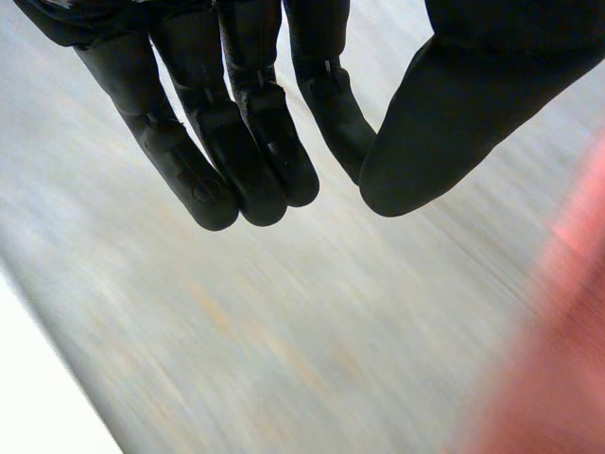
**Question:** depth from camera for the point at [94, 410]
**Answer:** Estimated at 522 millimetres.

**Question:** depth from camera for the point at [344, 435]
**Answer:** Estimated at 492 millimetres.

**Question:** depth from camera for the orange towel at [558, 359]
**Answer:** Estimated at 497 millimetres.

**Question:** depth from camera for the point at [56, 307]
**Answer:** Estimated at 548 millimetres.

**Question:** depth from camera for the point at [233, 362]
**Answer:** Estimated at 520 millimetres.

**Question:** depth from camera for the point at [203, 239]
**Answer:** Estimated at 549 millimetres.

